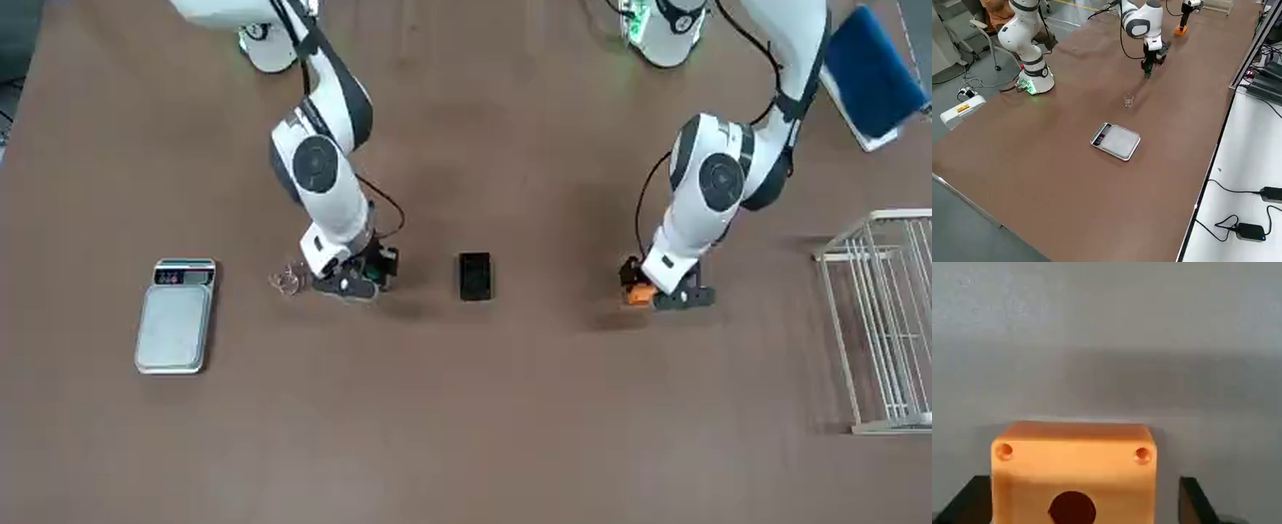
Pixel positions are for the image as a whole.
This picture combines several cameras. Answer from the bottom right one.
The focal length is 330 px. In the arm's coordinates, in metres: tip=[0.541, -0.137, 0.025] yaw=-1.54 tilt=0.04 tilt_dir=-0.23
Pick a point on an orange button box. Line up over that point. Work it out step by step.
Orange button box: pixel (1073, 496)
Going straight down, the gripper lands at: (1087, 482)
Offset right in the image ≈ -0.005 m
Offset up in the image ≈ -0.005 m
Image right, in the arm's axes = (cos(yaw), sin(yaw)) = (cos(-1.54), sin(-1.54)) = (0.031, -1.000)
Image up, in the arm's axes = (-sin(yaw), cos(yaw)) = (1.000, 0.031)
Move = offset right * image right + offset up * image up = -0.005 * (0.031, -1.000) + (-0.005) * (1.000, 0.031) = (-0.005, 0.005) m
New position = tip + move = (0.541, -0.137) + (-0.005, 0.005) = (0.536, -0.132) m
Length of the move = sqrt((-0.005)^2 + 0.005^2) = 0.007 m
Lined up before moving (within 0.02 m)? 0.007 < 0.02, so yes
